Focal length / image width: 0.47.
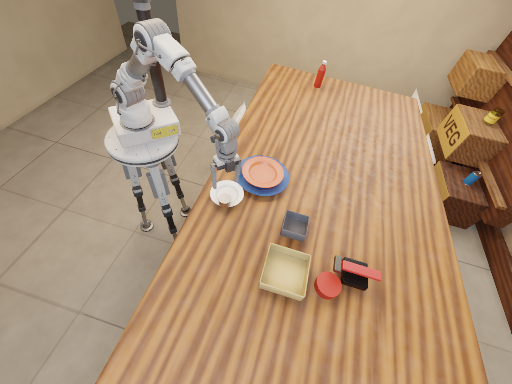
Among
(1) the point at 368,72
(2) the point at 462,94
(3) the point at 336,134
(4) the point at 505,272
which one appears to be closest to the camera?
(3) the point at 336,134

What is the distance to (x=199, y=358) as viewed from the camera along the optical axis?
0.739m

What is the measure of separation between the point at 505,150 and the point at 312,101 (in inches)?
66.22

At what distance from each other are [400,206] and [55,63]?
3.574m

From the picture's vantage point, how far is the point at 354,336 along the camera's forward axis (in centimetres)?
82.1

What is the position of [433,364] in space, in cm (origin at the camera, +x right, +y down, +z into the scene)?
(56.6, 55.0, 79.6)

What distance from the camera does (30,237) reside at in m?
1.795

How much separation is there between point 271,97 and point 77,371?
77.22 inches

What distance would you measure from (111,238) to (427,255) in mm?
1967

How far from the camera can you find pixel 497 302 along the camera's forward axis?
1876mm

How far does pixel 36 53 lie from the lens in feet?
8.239

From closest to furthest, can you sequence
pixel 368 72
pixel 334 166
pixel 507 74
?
pixel 334 166, pixel 507 74, pixel 368 72

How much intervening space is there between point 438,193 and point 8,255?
2686 mm

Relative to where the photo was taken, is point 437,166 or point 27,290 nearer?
point 27,290

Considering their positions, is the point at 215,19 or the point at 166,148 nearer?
the point at 166,148

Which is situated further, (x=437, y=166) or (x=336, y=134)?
(x=437, y=166)

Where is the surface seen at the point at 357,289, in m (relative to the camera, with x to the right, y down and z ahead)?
(0.374, 0.359, 0.920)

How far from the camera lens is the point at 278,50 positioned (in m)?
3.006

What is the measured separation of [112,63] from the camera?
337.6cm

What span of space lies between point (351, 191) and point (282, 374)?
82.1 cm

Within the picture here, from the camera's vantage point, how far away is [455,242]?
2173mm

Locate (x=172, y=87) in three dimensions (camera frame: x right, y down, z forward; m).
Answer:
(-1.062, -1.329, 3.177)

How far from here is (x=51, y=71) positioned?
2.705 meters
